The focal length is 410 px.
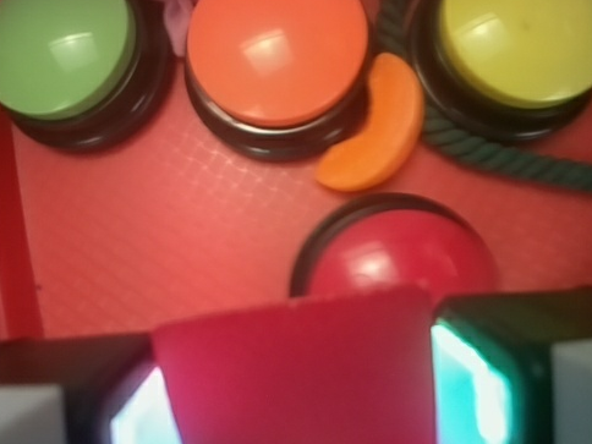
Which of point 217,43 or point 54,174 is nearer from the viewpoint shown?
point 217,43

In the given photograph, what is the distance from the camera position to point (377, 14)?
18.5 cm

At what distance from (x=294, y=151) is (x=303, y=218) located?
0.100ft

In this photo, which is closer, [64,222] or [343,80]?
[343,80]

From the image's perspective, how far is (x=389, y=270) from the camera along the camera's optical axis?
14.3 cm

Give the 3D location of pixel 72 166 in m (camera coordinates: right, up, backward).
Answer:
(-0.106, 0.026, -0.190)

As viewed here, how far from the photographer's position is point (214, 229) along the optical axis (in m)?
0.184

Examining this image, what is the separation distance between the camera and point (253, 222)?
0.183m

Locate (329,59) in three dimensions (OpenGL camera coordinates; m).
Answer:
(0.013, 0.063, -0.153)

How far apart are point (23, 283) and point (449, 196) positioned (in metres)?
0.200

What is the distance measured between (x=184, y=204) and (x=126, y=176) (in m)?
0.031

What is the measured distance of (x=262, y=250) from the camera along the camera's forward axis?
0.182 meters

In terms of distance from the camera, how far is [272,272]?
0.181m

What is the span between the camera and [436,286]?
0.143 m

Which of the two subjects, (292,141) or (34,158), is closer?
(292,141)

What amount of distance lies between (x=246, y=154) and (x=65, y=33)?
0.299 feet

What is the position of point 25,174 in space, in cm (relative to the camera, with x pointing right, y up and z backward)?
(-13.2, 2.3, -19.1)

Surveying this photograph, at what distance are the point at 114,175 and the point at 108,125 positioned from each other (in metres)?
0.024

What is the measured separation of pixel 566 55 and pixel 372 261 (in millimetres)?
110

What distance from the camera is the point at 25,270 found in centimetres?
18.6

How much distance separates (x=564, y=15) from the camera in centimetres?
14.7
